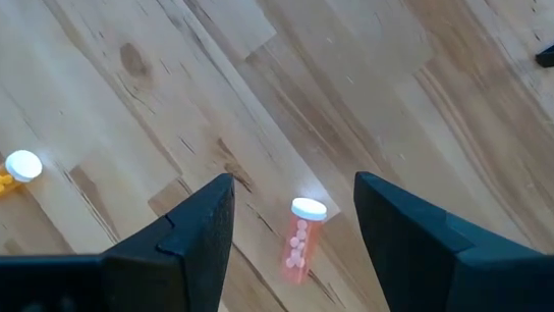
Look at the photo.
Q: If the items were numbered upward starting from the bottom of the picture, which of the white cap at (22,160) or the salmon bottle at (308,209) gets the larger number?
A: the white cap
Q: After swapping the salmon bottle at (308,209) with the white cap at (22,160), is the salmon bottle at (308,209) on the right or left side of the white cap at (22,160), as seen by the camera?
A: left
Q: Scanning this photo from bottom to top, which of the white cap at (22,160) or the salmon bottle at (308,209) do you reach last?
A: the white cap
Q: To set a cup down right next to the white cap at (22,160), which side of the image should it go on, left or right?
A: left
